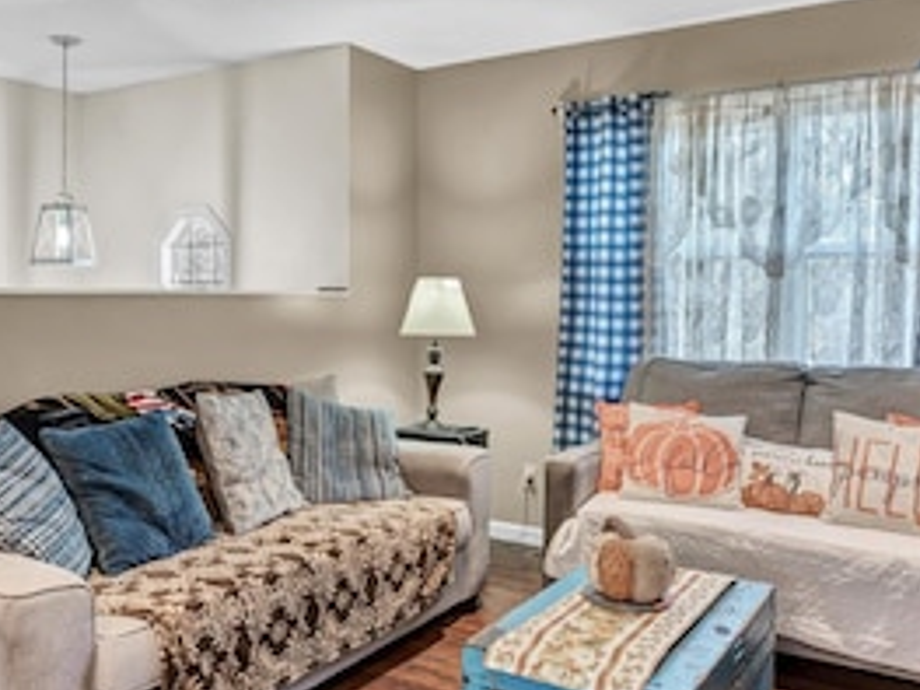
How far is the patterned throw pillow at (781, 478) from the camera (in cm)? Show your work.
Edge pixels: (740, 477), (832, 477)
Real size ~ 31.8 cm
Size in the image = 832 - 740 = 92 px
Focal length ~ 950 px
Distance = focal length * real size / size in the image = 950 * 31.8 / 92 = 328.4 cm
